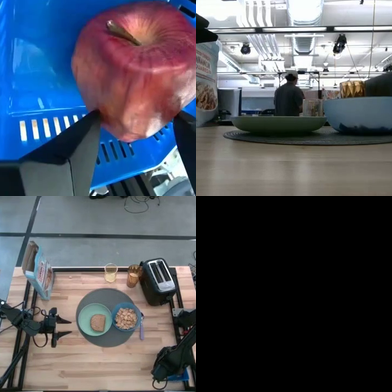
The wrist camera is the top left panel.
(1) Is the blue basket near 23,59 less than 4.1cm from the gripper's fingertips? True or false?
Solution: False
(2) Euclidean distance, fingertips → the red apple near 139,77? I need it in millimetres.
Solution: Approximately 32mm
